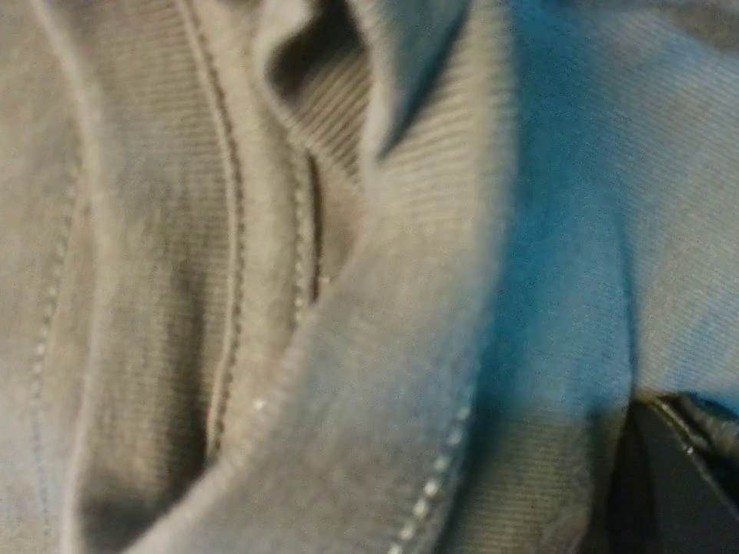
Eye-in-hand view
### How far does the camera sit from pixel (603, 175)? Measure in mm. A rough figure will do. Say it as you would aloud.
One hundred millimetres.

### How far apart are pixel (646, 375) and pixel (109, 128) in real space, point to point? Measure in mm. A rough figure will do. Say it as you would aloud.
Eighty-six millimetres.

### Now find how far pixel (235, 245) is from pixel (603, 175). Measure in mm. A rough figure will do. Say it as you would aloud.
Fifty-four millimetres.

